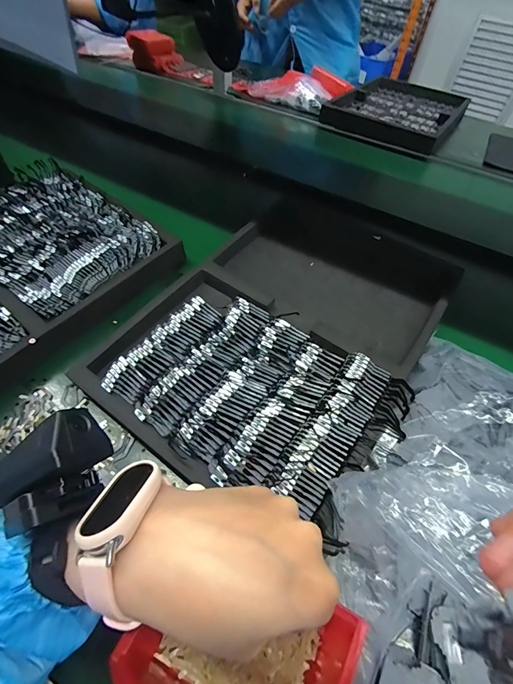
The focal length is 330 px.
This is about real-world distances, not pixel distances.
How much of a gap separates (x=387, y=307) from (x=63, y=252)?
0.441 meters

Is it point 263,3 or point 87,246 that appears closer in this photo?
point 87,246

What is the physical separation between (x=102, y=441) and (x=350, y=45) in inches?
67.34

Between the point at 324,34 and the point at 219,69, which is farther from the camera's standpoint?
the point at 324,34

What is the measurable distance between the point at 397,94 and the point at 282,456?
1.209m

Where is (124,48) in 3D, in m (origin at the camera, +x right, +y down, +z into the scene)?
(-0.446, -0.990, 1.123)

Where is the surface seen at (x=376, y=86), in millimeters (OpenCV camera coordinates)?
(381, -815, 1061)

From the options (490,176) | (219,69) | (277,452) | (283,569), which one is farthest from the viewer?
(219,69)

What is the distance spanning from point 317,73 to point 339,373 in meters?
0.962

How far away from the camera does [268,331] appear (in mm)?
383

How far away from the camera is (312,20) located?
3.928 ft

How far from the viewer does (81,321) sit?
0.412 metres

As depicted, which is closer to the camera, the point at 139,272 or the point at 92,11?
the point at 139,272

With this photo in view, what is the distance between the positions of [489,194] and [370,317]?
621 millimetres

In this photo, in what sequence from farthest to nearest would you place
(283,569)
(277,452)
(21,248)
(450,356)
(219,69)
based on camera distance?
(219,69) → (21,248) → (450,356) → (277,452) → (283,569)

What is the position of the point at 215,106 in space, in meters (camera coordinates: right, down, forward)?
(-0.121, -0.702, 0.994)

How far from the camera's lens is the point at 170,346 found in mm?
380

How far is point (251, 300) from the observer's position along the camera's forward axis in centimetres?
40.7

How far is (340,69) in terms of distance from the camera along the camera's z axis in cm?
128.5

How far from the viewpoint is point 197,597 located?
13.2 centimetres

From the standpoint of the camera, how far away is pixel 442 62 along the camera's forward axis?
210.6cm

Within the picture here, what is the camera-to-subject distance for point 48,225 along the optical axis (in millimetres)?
480

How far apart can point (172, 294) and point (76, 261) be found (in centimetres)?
13.8
